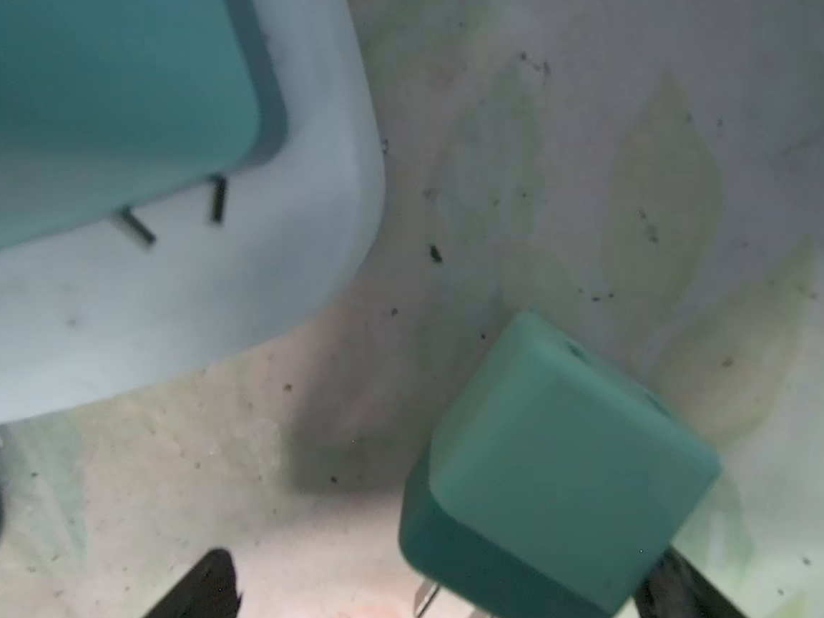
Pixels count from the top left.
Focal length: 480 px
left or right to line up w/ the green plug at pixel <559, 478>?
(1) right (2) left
(1) right
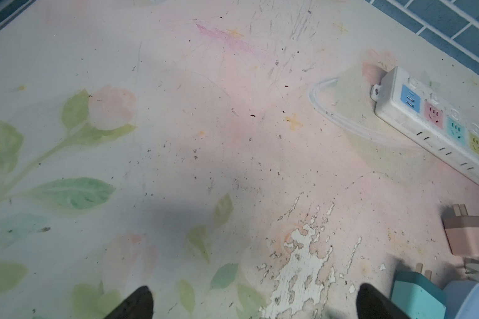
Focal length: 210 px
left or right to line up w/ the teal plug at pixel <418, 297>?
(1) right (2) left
(1) right
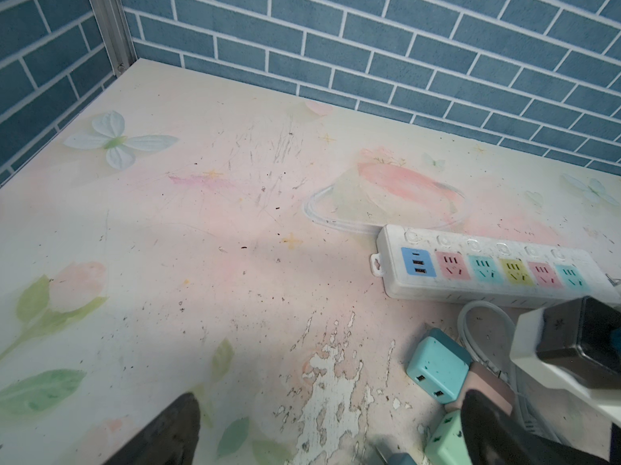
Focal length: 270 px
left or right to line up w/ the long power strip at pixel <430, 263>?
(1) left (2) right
(2) right
